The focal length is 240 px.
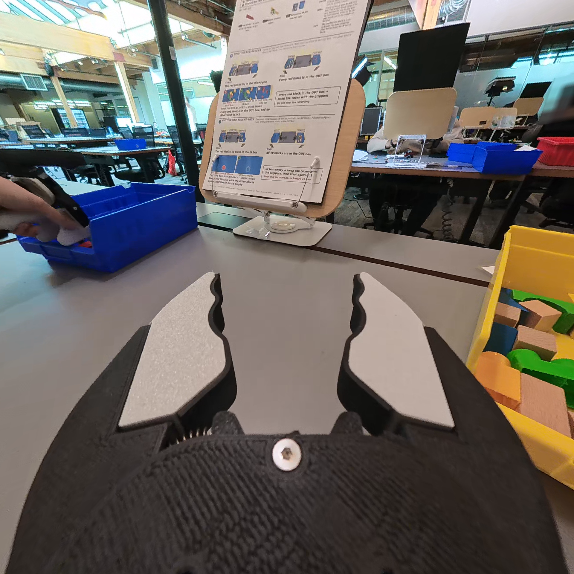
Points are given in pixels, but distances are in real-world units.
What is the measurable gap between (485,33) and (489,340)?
764.3 cm

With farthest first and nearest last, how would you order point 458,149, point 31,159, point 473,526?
point 458,149 → point 31,159 → point 473,526

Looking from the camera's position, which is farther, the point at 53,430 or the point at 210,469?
the point at 53,430

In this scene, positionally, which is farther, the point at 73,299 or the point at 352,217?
the point at 352,217

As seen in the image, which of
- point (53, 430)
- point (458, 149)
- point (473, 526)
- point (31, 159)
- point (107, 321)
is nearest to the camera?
point (473, 526)

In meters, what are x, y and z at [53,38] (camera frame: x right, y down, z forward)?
(-4.474, -4.749, 4.606)

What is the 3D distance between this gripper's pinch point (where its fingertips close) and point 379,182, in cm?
165.0

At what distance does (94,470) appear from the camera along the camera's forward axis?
5.1 cm

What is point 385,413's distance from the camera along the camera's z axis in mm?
63

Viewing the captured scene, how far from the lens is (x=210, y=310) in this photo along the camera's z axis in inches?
3.80

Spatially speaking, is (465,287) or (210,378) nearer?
(210,378)

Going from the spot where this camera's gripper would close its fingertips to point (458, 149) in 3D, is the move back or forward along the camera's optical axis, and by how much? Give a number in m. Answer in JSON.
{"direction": "forward", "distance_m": 1.390}

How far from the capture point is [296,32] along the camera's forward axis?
44.5 centimetres

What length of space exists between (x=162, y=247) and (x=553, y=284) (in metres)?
0.688

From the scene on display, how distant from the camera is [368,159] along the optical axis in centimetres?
175.9

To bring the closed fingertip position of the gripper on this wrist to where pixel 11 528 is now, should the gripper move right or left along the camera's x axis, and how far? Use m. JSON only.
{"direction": "left", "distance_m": 0.187}

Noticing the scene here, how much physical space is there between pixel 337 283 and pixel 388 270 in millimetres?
107

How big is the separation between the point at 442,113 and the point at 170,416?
5.856ft

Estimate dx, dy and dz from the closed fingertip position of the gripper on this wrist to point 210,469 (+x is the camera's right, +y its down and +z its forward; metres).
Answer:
(-0.015, 0.044, -0.097)

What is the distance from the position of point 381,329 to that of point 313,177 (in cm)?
41.3

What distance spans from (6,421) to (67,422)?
0.917 feet

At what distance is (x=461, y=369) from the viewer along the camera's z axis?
72mm

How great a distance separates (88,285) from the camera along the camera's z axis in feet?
1.373

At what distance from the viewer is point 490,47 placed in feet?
15.742

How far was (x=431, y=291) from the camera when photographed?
0.385 m

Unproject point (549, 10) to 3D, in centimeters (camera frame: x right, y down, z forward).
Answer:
(461.0, -487.3, 423.7)

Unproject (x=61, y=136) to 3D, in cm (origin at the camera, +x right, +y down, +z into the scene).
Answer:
(-378.9, -252.8, 404.5)
